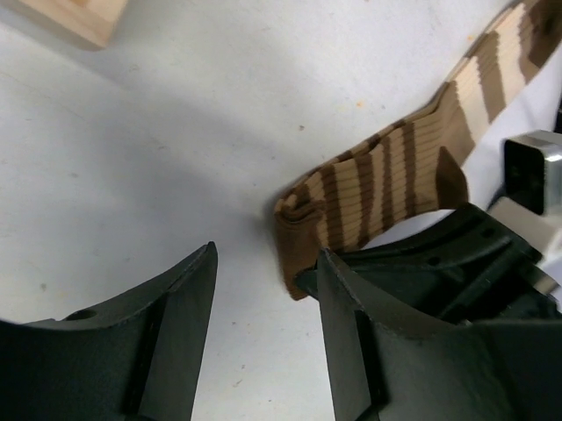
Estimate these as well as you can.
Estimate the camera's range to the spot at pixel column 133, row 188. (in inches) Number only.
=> 5.9
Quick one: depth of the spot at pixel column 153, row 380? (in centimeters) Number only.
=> 7.8
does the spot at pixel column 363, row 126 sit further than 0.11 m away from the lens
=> yes
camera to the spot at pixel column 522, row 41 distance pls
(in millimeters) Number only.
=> 268
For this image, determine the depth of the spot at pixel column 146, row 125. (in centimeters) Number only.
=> 14.3
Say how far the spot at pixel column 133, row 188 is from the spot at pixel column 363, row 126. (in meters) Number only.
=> 0.139
